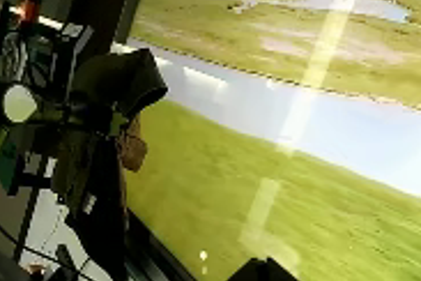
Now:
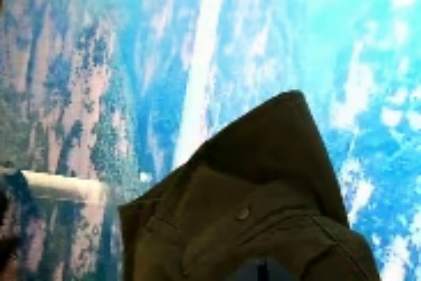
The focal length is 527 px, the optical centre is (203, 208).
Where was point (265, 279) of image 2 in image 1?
on the gripper
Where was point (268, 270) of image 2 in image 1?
on the gripper
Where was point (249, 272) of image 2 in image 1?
on the gripper
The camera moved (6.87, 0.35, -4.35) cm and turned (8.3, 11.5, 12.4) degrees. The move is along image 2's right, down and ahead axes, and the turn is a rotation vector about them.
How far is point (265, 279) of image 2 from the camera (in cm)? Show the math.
In image 1: it moves with the camera, so can't triangulate
Depth ≈ 14.6 cm
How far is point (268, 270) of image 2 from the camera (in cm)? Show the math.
In image 1: it moves with the camera, so can't triangulate
Depth ≈ 15.2 cm
